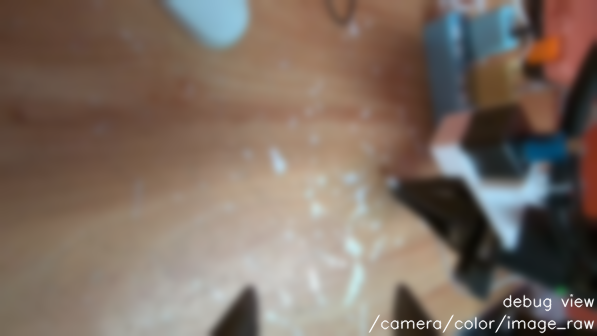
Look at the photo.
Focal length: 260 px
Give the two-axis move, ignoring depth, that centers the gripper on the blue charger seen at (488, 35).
171 mm right, then 71 mm up
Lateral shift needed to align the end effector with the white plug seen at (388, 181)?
68 mm right
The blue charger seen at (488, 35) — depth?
264 mm
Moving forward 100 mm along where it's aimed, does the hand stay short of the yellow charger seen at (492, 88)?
yes
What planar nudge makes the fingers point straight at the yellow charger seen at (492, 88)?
182 mm right, then 23 mm up
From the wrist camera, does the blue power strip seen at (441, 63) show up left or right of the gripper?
right
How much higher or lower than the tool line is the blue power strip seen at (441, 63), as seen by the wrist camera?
42 mm up
